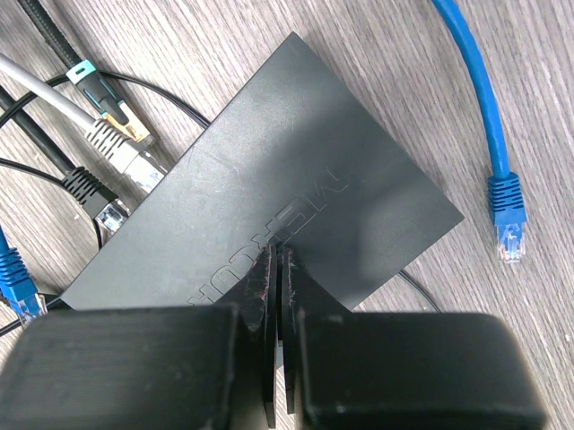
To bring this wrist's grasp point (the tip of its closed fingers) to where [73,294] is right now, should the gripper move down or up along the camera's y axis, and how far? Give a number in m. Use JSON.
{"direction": "down", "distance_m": 0.019}

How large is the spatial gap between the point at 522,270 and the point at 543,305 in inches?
0.97

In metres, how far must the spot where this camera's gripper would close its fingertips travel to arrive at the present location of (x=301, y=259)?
0.009

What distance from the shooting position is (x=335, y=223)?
0.145 metres

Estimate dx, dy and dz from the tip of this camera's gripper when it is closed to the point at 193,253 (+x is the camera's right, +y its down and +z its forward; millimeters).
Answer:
(-38, -1, 2)

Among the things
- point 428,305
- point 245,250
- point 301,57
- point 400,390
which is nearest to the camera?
point 400,390

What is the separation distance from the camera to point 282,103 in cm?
13.1

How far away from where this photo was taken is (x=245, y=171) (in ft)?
0.461

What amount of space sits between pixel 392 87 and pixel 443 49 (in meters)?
0.025

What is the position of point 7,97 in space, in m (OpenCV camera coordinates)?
(-0.122, -0.051, 0.152)

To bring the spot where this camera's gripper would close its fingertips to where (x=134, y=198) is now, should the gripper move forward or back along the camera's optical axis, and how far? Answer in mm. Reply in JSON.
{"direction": "forward", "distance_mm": 26}

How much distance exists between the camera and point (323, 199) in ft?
0.466

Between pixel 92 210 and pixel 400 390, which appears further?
pixel 92 210

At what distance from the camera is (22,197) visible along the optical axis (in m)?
0.179

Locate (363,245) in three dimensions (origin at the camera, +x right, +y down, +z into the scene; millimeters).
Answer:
(31, 13, 147)

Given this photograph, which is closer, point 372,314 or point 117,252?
point 372,314

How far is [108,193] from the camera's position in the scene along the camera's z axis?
0.528ft

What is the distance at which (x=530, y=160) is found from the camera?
0.157m

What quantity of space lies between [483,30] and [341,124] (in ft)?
0.240

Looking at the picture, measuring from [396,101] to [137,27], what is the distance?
117mm

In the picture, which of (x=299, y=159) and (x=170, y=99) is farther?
(x=170, y=99)

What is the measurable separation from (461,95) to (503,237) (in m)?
0.068

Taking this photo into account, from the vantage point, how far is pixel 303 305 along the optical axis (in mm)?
84

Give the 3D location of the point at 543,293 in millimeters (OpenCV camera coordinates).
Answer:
(130, 40, 177)

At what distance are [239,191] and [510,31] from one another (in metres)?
0.128

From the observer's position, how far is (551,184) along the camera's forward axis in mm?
160

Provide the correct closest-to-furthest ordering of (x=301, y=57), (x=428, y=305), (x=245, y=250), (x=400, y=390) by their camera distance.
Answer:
(x=400, y=390) < (x=301, y=57) < (x=245, y=250) < (x=428, y=305)
